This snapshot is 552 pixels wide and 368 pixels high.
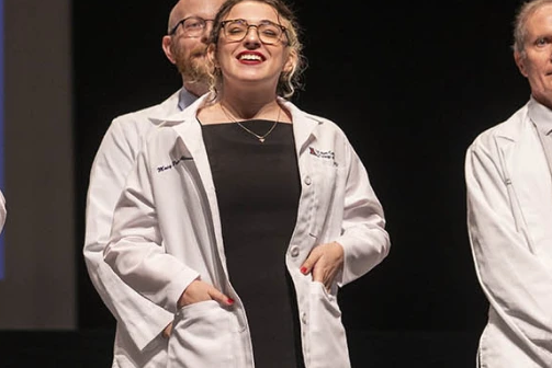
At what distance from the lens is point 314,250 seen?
17.8ft

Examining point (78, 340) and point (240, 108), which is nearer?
point (240, 108)

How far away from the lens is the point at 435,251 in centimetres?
977

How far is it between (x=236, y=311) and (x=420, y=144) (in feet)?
14.9

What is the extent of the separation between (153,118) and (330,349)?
4.95 feet

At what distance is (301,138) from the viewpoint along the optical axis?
5.61 meters

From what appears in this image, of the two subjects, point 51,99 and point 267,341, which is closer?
point 267,341

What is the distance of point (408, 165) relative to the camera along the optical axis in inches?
386

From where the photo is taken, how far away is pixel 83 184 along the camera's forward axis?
30.8ft

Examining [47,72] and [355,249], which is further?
[47,72]

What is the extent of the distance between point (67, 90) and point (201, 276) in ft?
12.3

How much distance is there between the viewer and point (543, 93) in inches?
262

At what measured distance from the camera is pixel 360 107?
386 inches

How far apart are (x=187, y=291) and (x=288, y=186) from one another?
33cm

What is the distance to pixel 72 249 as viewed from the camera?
9043 millimetres

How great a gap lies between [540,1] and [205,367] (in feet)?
5.98

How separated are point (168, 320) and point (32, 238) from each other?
2.95 m

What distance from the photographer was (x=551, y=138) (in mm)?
6545

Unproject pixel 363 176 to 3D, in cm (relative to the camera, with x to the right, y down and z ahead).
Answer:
(18, -1, 583)

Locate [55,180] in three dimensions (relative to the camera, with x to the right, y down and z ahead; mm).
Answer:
(-688, -12, 9068)

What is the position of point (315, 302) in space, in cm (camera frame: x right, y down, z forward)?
(7, 22, 534)
